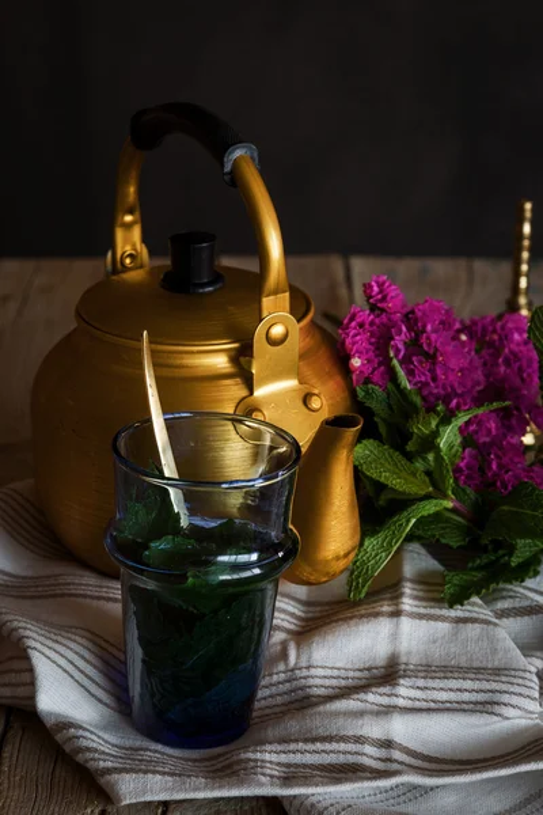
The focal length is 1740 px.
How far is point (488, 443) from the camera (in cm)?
83.1
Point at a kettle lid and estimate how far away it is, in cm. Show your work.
Position in the image: (182, 300)
Endpoints: (79, 303), (307, 298)
Apparent size = sqrt((307 - 79)^2 + (303 - 298)^2) = 228 px
Actual size ≈ 10.5 cm
Depth = focal length * actual size / apparent size = 1740 * 10.5 / 228 = 80.1 cm
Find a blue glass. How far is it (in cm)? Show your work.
Position in the image: (201, 571)
Endpoints: (185, 747), (215, 416)
Apparent size = sqrt((215 - 185)^2 + (747 - 416)^2) = 332 px
Actual size ≈ 13.0 cm
Depth = focal length * actual size / apparent size = 1740 * 13.0 / 332 = 68.1 cm
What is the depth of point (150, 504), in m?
0.677
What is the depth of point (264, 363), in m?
0.775
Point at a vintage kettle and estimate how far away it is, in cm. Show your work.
Position in the image: (186, 340)
Endpoints: (64, 544), (255, 148)
Apparent size = sqrt((255 - 64)^2 + (544 - 148)^2) = 440 px
Actual size ≈ 19.9 cm
Depth = focal length * actual size / apparent size = 1740 * 19.9 / 440 = 78.7 cm
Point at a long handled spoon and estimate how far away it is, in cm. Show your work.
Position in the image: (162, 431)
Endpoints: (143, 333), (182, 526)
Apparent size = sqrt((182 - 143)^2 + (526 - 333)^2) = 197 px
Actual size ≈ 8.0 cm
Depth = focal length * actual size / apparent size = 1740 * 8.0 / 197 = 70.7 cm
